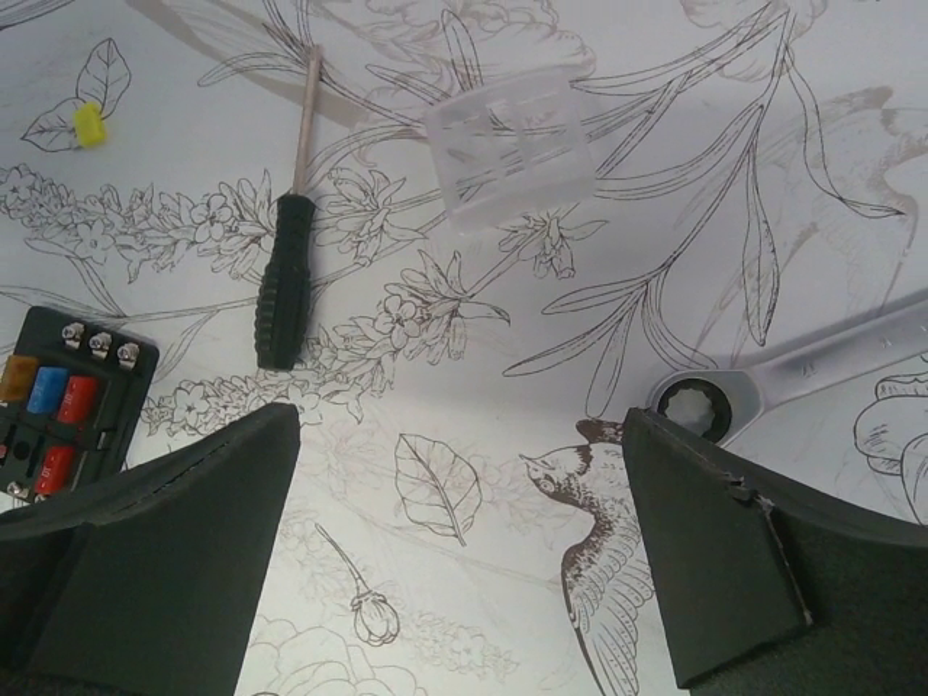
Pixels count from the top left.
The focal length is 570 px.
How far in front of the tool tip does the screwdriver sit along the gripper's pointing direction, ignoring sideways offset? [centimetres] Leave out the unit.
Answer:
7.7
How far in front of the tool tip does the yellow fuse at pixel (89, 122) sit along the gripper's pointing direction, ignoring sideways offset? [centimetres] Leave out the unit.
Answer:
17.6
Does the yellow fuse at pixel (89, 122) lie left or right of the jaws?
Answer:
left
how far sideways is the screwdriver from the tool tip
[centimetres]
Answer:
7.0 left
